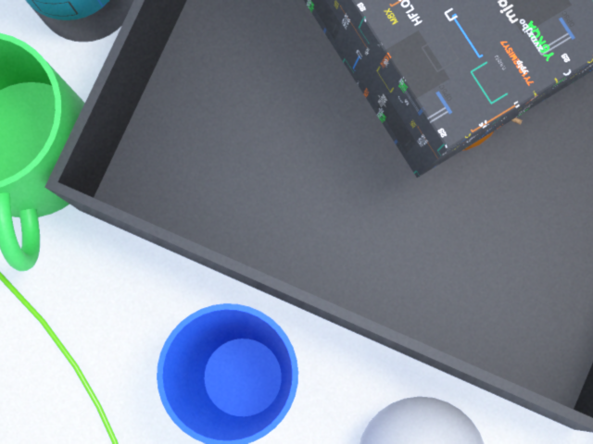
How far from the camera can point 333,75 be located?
0.661 m

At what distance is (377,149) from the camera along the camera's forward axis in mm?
654

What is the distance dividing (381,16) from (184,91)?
178mm

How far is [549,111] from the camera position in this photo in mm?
652

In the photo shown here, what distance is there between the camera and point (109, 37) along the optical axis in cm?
67.5

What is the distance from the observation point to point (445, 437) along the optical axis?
569 millimetres

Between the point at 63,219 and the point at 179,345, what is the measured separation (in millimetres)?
127

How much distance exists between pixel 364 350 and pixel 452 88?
0.181 meters

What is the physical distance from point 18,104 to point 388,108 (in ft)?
0.759

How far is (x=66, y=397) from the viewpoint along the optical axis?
645 mm

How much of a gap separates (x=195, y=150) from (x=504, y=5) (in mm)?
209

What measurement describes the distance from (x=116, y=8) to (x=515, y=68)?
24.4cm

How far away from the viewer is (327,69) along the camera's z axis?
0.662 meters

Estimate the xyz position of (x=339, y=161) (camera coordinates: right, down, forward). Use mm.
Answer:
(24, -34, 654)

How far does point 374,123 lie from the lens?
656 millimetres

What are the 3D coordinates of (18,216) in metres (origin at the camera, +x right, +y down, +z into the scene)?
(-0.159, -0.003, 0.659)

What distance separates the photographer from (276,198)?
0.652 metres

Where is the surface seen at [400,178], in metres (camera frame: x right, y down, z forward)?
(0.058, -0.024, 0.650)
